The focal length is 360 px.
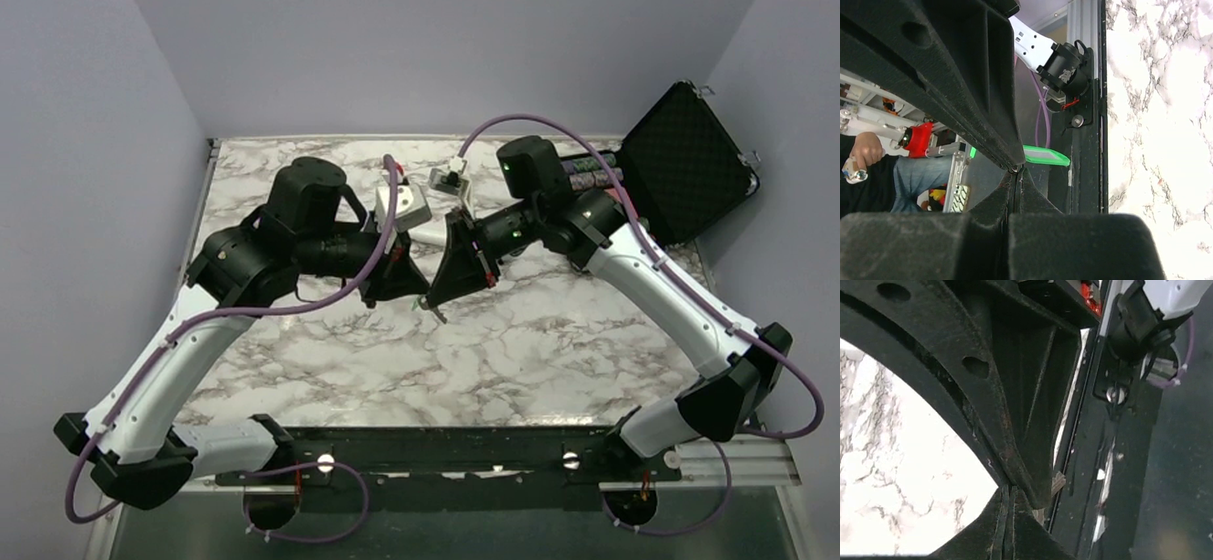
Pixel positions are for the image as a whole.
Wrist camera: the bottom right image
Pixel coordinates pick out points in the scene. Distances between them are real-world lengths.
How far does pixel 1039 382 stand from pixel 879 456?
38.8 cm

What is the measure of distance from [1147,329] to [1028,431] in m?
0.38

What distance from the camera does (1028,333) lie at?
0.14 m

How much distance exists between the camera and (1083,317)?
0.483 ft

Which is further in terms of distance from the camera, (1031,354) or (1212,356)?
(1212,356)

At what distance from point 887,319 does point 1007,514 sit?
0.07 metres

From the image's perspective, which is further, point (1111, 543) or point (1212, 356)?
point (1212, 356)

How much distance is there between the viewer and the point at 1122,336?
552mm

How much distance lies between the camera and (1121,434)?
1.824 feet

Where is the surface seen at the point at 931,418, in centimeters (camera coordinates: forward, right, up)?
(50.1, -13.2, 0.1)

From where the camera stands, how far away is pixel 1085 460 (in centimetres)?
53.1

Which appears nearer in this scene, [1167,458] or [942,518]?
[942,518]

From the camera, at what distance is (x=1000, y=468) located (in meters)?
0.15

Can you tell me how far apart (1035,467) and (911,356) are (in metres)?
0.07

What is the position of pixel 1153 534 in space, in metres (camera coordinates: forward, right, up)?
(0.517, 0.188, -0.170)

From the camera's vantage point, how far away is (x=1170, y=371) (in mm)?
607

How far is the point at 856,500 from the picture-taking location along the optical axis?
0.45 m
